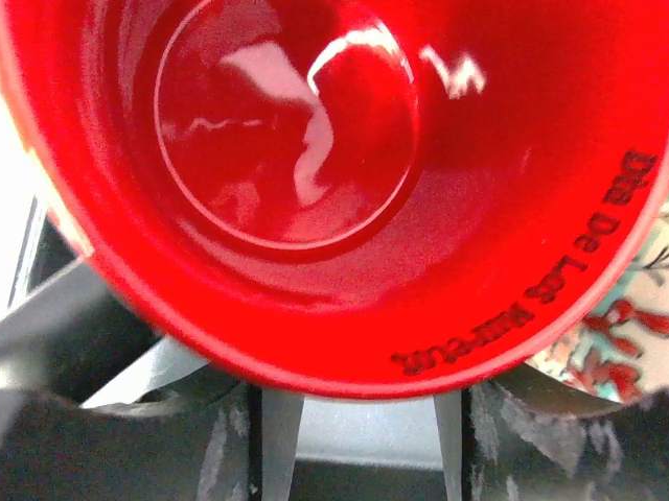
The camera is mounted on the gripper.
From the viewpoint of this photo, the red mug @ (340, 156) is 4.5 inches away.
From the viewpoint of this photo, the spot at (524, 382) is 3.0 inches away.
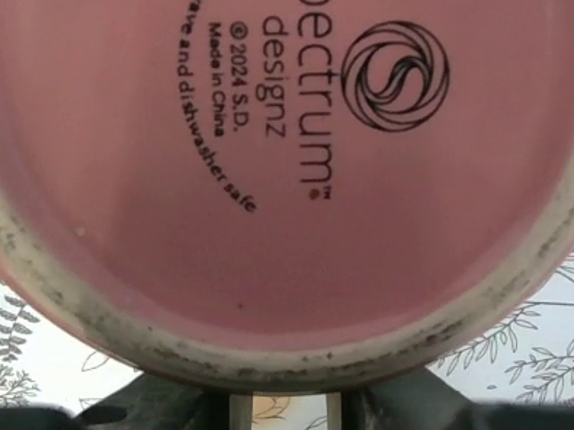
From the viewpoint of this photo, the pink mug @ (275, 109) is 3.0 inches away.
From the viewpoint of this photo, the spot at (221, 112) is 3.0 inches away.
